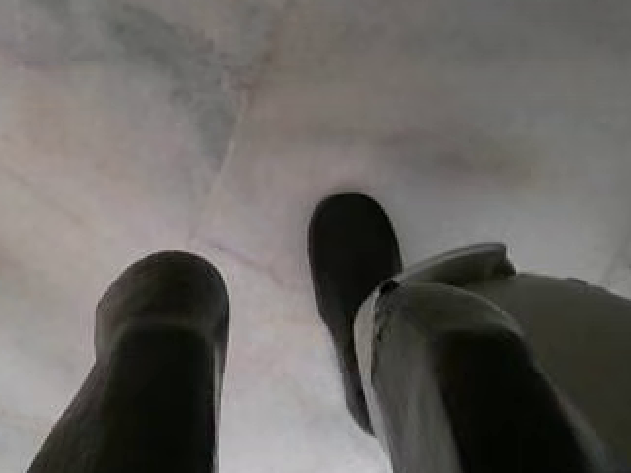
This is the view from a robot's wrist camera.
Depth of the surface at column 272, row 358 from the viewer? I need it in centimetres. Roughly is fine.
approximately 63 centimetres
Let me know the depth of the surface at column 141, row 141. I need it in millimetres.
approximately 608 millimetres
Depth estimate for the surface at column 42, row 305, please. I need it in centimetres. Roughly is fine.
approximately 61 centimetres
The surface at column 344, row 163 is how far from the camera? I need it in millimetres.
approximately 621 millimetres
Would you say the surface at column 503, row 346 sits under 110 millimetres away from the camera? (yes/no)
yes
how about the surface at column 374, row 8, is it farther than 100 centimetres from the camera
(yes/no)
no
